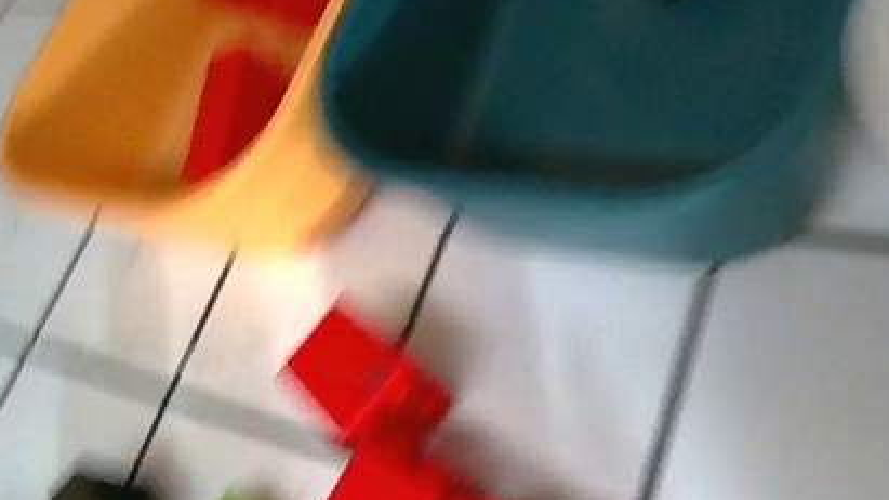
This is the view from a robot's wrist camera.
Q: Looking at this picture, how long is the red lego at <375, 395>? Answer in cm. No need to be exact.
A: Maybe 5 cm.
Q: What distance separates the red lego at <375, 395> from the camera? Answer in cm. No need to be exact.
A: 26 cm from the camera.
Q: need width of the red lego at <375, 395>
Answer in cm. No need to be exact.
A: Around 3 cm, I'd say.
